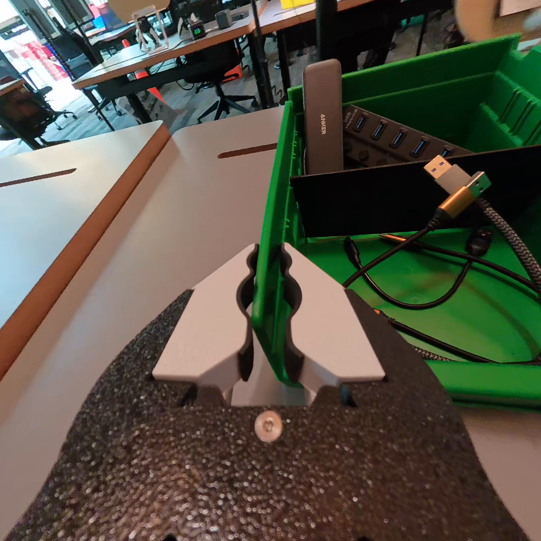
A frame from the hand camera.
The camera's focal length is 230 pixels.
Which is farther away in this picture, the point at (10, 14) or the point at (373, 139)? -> the point at (10, 14)
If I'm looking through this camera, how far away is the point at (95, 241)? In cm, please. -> 35.4 centimeters
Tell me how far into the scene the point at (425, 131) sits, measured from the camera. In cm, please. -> 27.1 centimeters
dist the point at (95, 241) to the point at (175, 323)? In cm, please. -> 37.0 centimeters
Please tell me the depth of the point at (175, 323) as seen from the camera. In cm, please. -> 8.0 centimeters
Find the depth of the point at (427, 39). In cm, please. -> 222.5 centimeters
